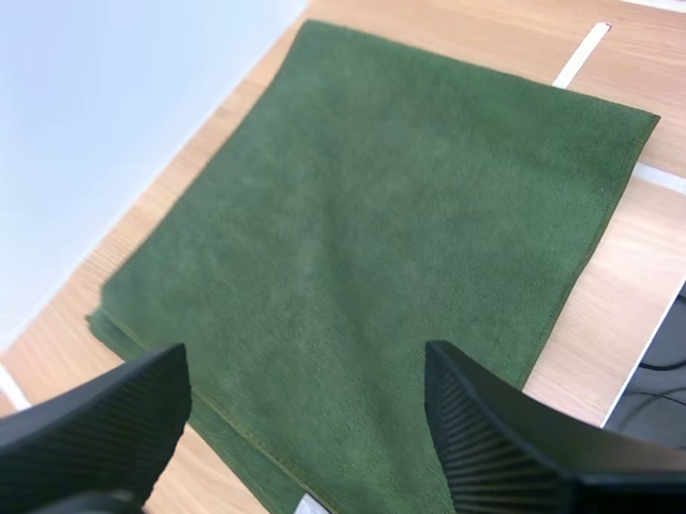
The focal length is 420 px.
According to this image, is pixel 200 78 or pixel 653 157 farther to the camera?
pixel 200 78

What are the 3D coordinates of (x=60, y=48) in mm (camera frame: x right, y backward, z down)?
(-224, -319, -159)

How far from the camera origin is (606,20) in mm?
367

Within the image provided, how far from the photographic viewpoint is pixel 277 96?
1.435 ft

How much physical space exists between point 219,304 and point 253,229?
72 millimetres

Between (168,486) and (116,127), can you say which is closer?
(168,486)

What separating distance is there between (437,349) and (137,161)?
0.409m

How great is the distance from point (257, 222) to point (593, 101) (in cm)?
29.6

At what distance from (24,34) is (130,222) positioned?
0.177m

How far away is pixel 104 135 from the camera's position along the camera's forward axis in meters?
0.377

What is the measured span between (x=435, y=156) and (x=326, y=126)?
0.114 m

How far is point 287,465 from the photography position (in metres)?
0.285

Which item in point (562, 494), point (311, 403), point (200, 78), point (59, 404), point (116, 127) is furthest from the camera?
point (200, 78)

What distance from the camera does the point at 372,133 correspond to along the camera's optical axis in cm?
38.4

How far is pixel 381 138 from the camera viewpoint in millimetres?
379

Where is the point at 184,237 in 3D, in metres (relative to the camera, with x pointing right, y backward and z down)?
(-0.155, -0.390, -0.016)

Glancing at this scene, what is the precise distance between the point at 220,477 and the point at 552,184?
0.330 metres

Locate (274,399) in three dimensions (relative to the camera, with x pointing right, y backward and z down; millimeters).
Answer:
(-55, -307, 107)

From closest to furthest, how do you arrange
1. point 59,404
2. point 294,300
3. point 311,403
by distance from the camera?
point 59,404
point 311,403
point 294,300

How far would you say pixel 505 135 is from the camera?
0.346 metres

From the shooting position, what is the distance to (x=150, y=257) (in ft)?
1.285

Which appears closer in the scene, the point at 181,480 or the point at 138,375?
the point at 138,375

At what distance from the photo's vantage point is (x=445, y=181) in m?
0.345
